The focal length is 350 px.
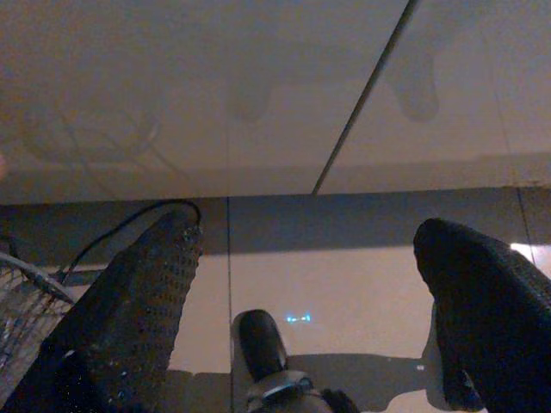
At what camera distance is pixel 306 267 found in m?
0.62

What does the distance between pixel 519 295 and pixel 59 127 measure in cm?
35.1

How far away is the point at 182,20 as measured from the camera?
19.4 centimetres

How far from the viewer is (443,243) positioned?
9.0 centimetres

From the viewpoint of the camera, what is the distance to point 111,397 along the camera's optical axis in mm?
62

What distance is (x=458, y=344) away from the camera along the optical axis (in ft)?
0.27

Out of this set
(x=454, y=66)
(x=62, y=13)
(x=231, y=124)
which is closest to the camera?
(x=62, y=13)

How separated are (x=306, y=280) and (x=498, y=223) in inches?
15.18

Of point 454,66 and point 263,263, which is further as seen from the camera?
point 263,263

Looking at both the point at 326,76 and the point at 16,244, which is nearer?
the point at 326,76

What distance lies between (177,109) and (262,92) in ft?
0.24

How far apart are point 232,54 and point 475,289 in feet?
0.67

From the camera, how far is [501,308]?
6.7 cm

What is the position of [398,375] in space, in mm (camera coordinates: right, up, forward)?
(202, -281, 593)

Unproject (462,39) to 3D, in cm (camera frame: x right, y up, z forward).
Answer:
(11.8, 11.0, 22.3)

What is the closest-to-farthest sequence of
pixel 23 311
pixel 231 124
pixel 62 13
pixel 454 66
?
pixel 62 13
pixel 454 66
pixel 231 124
pixel 23 311

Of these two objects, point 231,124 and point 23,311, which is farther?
point 23,311

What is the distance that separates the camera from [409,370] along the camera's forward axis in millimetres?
595

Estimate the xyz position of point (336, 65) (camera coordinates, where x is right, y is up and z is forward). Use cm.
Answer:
(4.0, 10.1, 24.3)

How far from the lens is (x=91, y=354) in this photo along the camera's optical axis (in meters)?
0.06

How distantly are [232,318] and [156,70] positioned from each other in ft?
1.51

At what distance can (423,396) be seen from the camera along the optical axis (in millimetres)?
584

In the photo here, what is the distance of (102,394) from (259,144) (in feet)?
1.05
